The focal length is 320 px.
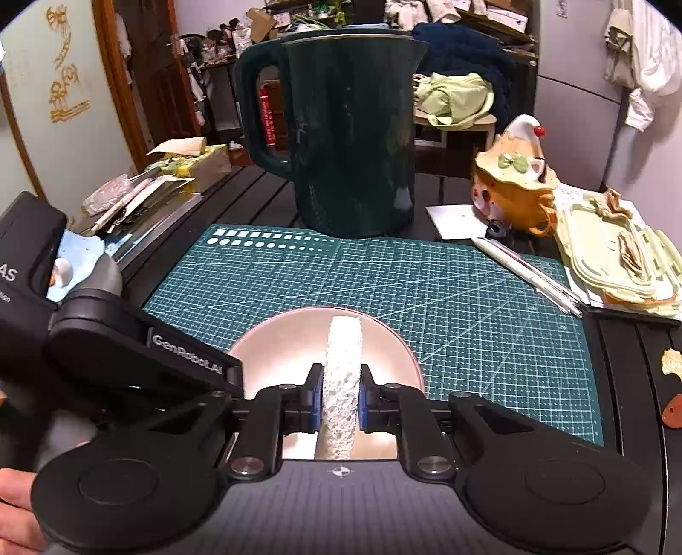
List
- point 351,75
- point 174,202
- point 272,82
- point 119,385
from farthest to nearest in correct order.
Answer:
point 272,82 → point 174,202 → point 351,75 → point 119,385

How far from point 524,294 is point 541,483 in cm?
26.6

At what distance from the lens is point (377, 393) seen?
9.7 cm

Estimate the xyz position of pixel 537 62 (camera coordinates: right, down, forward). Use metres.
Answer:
(0.906, -1.093, 0.949)

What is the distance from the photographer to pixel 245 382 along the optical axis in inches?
7.25

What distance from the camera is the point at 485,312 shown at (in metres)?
0.259

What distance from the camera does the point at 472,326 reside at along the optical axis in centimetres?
25.0

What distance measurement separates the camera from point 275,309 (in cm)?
28.3

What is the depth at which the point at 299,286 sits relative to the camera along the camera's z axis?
0.988 feet

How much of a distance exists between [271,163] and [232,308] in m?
0.181

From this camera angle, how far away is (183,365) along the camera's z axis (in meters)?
0.107

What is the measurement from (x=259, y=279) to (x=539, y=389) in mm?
273

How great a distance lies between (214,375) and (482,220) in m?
0.351

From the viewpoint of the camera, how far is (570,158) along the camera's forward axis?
1.206 metres

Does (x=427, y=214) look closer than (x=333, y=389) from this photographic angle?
No

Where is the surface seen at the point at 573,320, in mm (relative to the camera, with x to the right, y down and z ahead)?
(216, 21, 239)

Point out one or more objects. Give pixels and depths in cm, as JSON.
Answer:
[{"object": "white sponge", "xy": [342, 367], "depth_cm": 11.6}, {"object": "bowl", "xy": [281, 350], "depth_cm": 19.2}, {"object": "ceramic figurine pot", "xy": [516, 188], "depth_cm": 29.2}, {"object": "tall dark green jug", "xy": [350, 141], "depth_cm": 28.4}]

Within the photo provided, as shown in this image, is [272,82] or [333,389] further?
[272,82]
